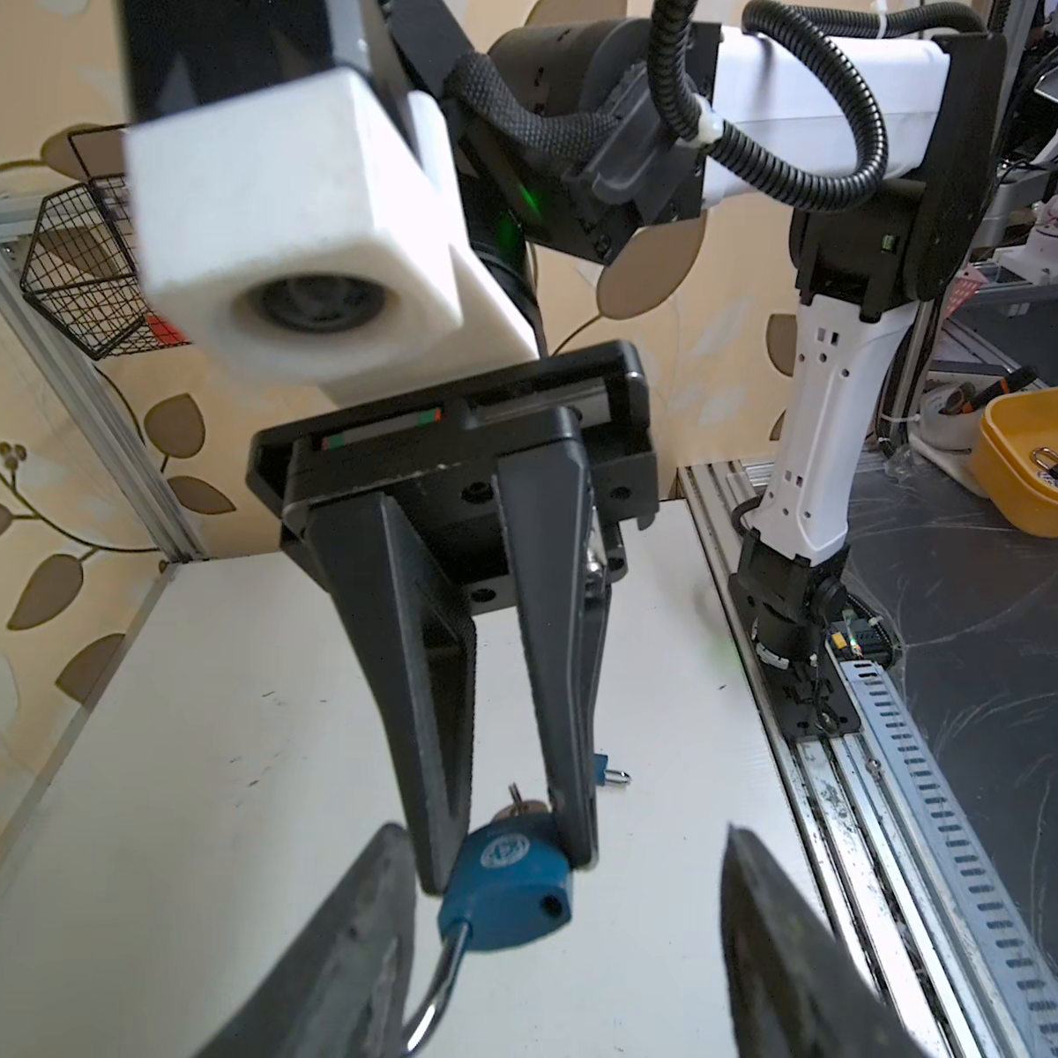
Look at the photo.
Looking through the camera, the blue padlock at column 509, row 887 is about 0.107 metres away.
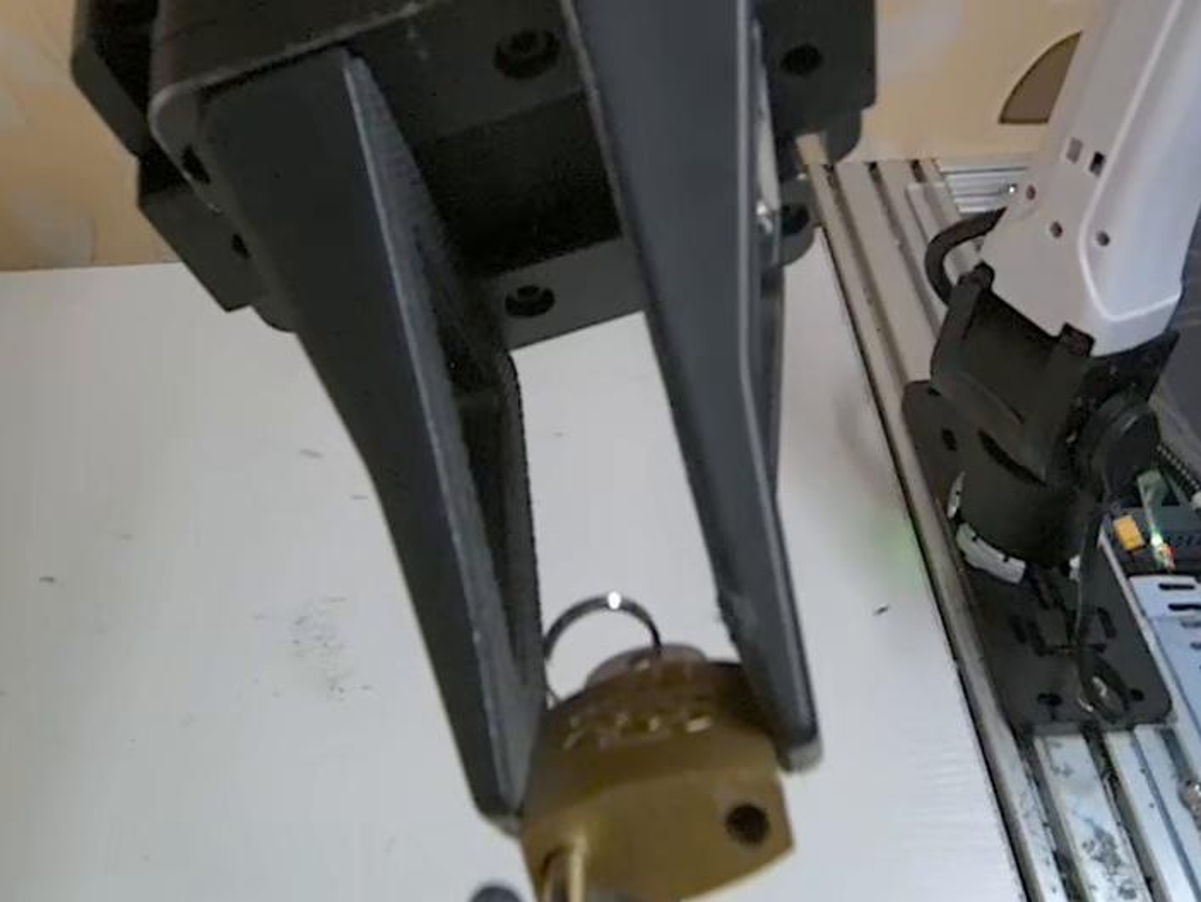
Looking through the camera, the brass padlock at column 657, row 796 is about 0.102 metres away.
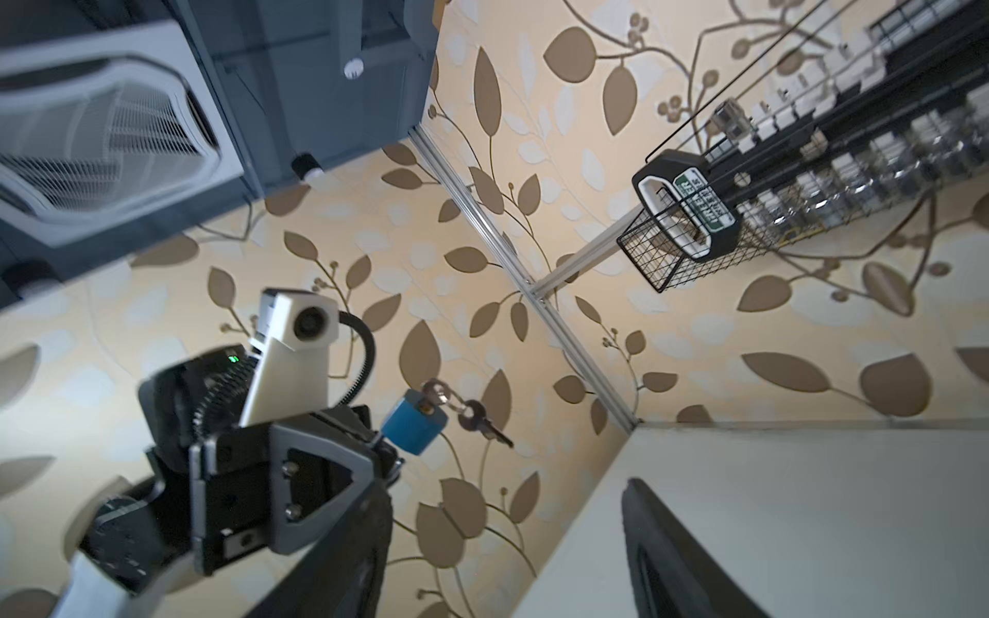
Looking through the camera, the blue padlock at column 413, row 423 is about 0.163 metres away.
